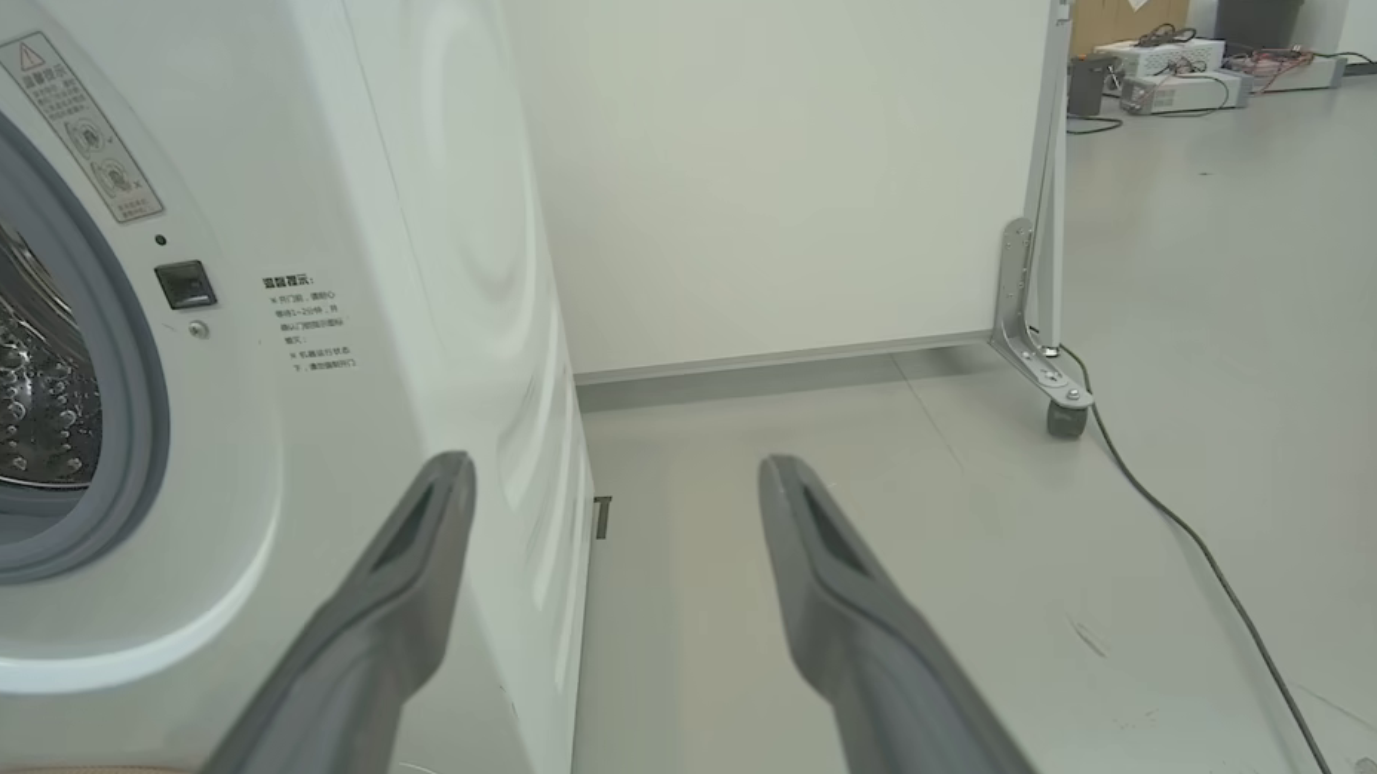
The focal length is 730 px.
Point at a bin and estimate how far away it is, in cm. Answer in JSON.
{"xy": [1257, 17], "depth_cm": 244.7}
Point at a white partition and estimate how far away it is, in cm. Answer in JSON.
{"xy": [797, 111], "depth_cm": 83.8}
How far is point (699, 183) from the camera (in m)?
0.886
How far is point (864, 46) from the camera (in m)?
0.799
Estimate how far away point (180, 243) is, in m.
0.327
